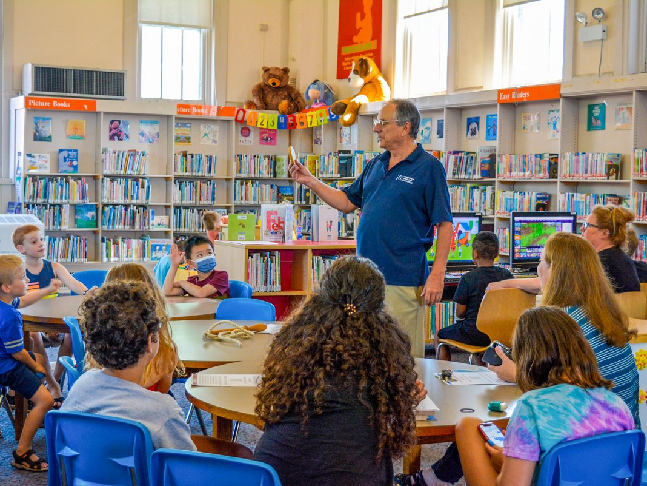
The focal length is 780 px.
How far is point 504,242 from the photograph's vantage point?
782 centimetres

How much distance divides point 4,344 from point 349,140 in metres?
7.20

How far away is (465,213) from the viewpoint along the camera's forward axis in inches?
246

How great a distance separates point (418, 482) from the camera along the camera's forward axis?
2.76m

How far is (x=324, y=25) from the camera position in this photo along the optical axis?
1099 centimetres

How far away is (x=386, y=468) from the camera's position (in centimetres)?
193

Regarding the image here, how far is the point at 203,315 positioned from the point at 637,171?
4.38 metres

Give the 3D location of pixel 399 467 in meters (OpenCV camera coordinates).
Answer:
(0.36, 1.08, 3.75)

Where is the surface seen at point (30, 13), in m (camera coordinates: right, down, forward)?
(-3.79, -2.97, 10.06)

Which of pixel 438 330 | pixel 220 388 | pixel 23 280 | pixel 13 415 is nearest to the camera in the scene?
pixel 220 388

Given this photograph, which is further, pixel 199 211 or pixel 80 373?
pixel 199 211

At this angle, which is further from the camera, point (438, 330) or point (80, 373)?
point (438, 330)

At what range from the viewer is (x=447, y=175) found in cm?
846

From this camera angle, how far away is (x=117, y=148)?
1018cm

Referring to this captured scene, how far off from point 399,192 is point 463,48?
591 centimetres

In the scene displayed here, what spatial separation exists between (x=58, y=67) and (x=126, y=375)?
8.51 metres

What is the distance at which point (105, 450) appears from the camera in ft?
6.61

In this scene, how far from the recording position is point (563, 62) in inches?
306

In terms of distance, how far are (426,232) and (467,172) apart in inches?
198

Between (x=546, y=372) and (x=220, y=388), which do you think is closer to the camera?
(x=546, y=372)

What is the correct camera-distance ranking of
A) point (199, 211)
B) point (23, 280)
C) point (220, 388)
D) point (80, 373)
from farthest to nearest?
point (199, 211)
point (23, 280)
point (80, 373)
point (220, 388)

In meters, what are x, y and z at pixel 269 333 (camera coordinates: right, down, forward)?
(-0.25, 0.42, 3.59)

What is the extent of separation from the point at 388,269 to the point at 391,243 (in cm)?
12
